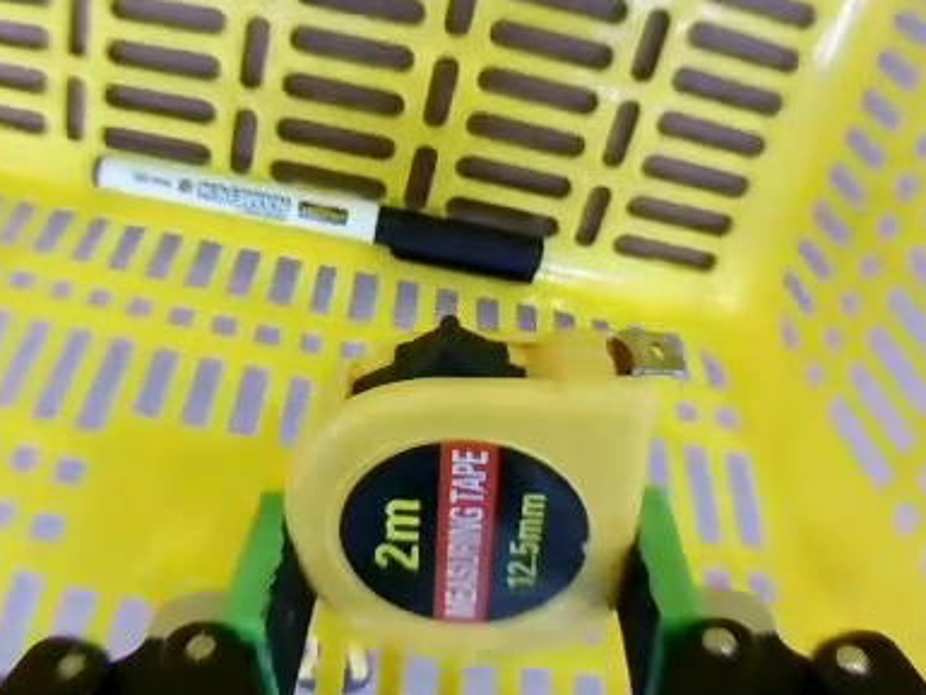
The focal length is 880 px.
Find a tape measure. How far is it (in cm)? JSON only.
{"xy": [465, 486], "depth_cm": 11.8}
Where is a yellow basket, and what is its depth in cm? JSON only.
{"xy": [818, 15], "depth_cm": 22.7}
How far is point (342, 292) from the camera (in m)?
0.248
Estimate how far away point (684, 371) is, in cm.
24.8
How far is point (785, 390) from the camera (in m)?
0.243
